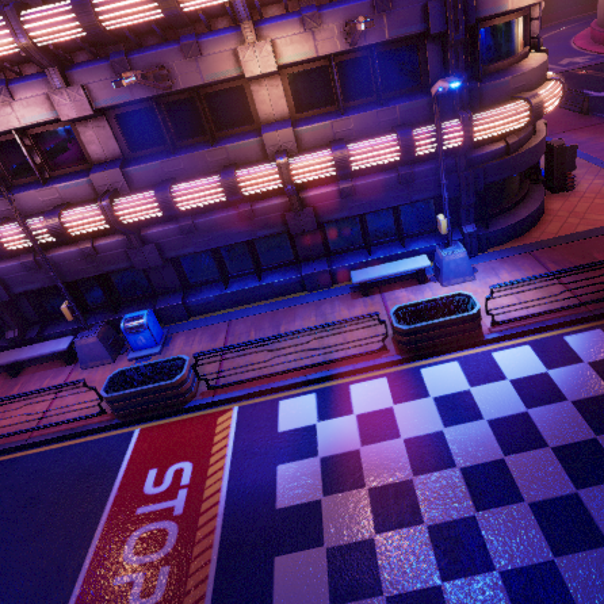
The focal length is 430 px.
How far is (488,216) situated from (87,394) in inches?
527

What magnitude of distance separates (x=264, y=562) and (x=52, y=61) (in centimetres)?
1204

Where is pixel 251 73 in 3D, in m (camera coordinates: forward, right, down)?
(10.89, -1.31, -6.03)

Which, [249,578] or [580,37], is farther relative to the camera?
[580,37]

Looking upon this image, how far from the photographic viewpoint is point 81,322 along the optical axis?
14052 millimetres

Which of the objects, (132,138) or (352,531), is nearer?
(352,531)

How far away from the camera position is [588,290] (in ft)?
37.0

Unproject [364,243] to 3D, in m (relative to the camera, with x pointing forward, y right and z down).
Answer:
(14.49, 2.19, -2.07)

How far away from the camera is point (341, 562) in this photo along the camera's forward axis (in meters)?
7.98

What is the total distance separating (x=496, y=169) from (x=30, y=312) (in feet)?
52.6

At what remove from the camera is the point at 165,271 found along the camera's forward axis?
14.8 m

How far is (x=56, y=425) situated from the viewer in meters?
12.6

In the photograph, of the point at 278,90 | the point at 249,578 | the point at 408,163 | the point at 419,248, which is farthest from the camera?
the point at 419,248

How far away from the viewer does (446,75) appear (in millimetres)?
11218

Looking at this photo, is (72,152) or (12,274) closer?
(72,152)

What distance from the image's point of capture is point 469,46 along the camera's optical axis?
11067 mm

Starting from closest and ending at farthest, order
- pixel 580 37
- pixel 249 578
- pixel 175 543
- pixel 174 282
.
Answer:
pixel 249 578 < pixel 175 543 < pixel 174 282 < pixel 580 37

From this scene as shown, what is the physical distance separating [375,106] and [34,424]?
1288cm

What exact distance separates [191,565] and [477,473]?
5547 millimetres

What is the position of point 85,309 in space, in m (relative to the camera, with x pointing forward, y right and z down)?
(15.70, -7.34, 0.12)

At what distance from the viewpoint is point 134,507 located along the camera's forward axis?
33.1 ft

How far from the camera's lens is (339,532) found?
8385 millimetres

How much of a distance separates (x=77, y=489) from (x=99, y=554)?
198cm
